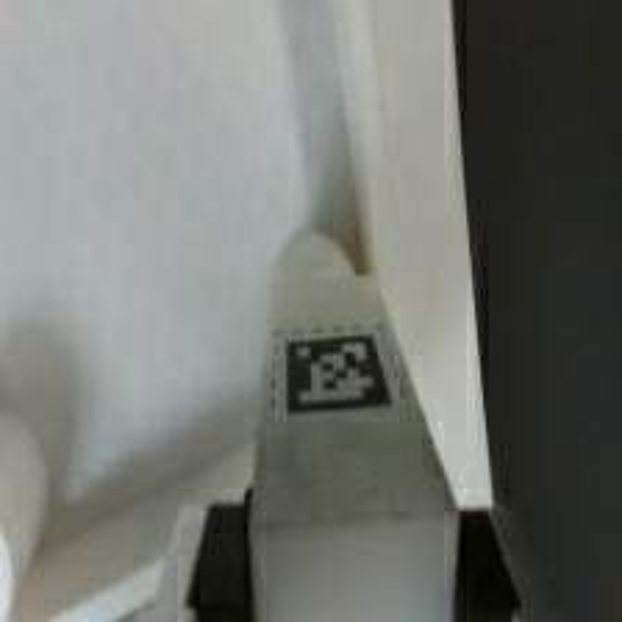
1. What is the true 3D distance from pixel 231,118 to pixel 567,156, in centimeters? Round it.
12 centimeters
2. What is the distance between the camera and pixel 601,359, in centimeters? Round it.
17 centimeters
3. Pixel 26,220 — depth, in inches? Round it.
6 inches
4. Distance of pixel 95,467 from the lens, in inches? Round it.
6 inches
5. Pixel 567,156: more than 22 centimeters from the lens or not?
no
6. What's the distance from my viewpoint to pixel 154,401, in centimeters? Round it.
15 centimeters
